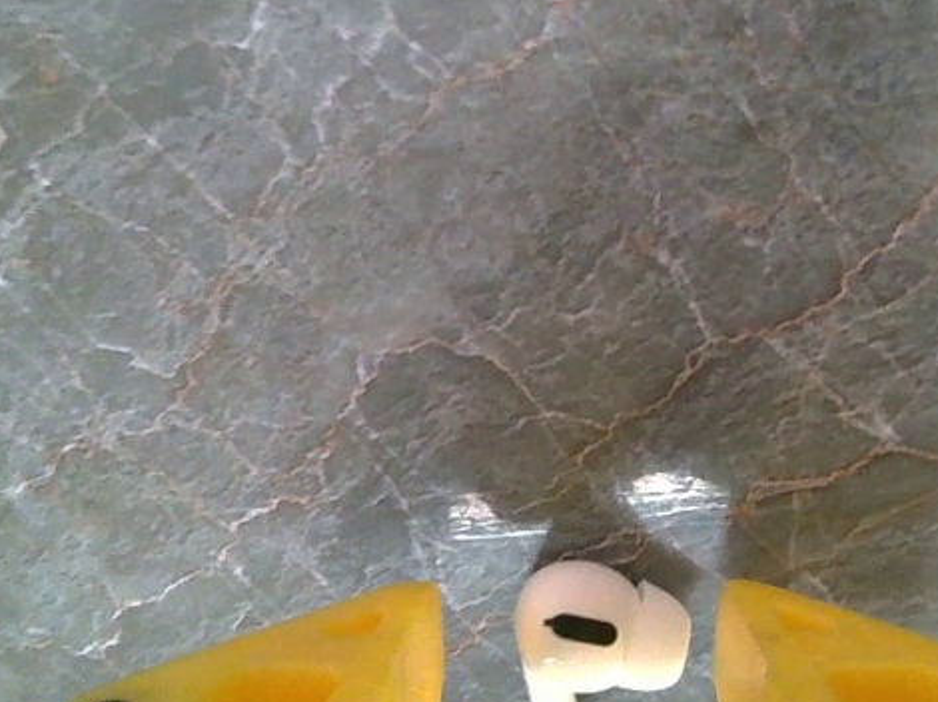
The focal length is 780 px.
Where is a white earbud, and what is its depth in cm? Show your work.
Pixel: (599, 627)
Opposite edges: (521, 666), (689, 629)
Span in pixels = √((689 - 521)² + (666 - 629)²) = 172 px
Real span ≈ 2.2 cm
Distance from the camera = focal length · real span / span in pixels = 780 · 2.2 / 172 = 10.0 cm
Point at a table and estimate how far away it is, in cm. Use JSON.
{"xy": [529, 152], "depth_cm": 8.6}
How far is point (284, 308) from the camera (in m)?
0.101
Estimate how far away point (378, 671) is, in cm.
6.9
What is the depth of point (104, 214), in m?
0.102
